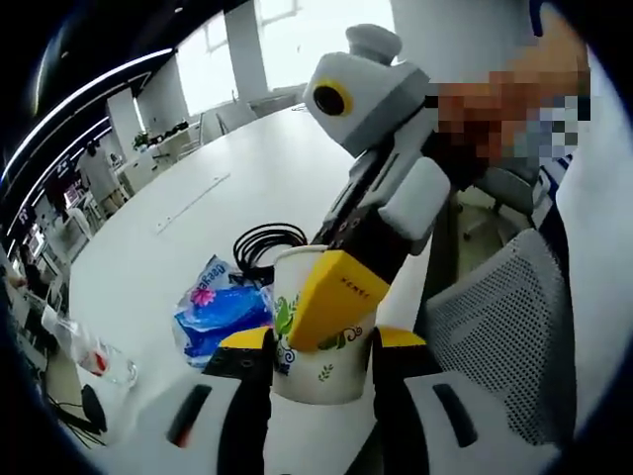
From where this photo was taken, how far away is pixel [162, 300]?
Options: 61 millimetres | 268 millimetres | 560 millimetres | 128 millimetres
268 millimetres
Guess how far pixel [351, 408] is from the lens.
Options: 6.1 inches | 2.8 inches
6.1 inches
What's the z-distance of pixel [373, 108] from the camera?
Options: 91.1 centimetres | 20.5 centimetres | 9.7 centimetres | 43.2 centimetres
9.7 centimetres
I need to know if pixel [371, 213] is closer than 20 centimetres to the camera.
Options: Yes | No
Yes
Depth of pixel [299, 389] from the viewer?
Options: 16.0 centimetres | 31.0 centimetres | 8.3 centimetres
8.3 centimetres
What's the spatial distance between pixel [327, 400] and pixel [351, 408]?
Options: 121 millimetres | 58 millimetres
121 millimetres
